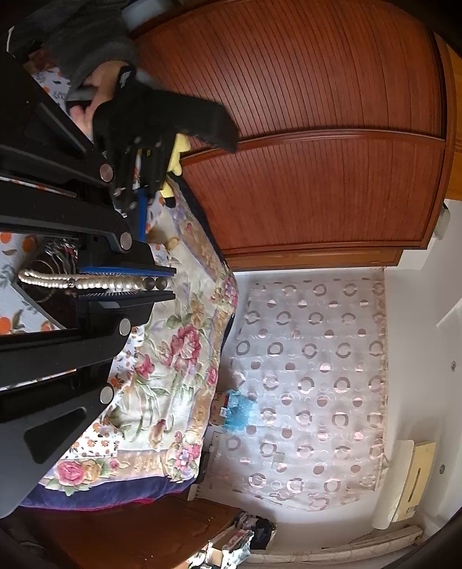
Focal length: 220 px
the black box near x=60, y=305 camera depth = 26.3 cm
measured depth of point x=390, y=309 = 168.0 cm
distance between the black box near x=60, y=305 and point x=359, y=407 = 202.8 cm
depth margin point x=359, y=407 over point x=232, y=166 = 41.7 cm
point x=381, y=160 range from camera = 66.7 cm
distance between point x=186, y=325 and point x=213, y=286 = 32.4 cm
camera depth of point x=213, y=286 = 131.5 cm
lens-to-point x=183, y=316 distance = 107.3 cm
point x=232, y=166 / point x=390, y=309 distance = 195.2 cm
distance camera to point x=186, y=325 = 109.3 cm
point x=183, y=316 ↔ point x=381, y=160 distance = 121.9 cm
